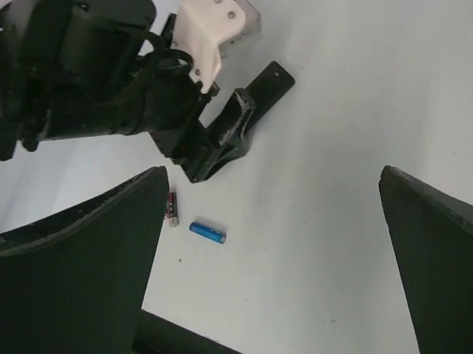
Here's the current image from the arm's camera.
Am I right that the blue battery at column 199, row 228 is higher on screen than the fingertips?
No.
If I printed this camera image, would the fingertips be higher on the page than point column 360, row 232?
Yes.
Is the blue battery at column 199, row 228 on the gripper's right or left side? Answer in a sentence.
Measured against the claw, the blue battery at column 199, row 228 lies left.
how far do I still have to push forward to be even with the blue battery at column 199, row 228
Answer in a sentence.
The forward distance from the fingertips along the gripper's axis to the blue battery at column 199, row 228 is 0.09 m.
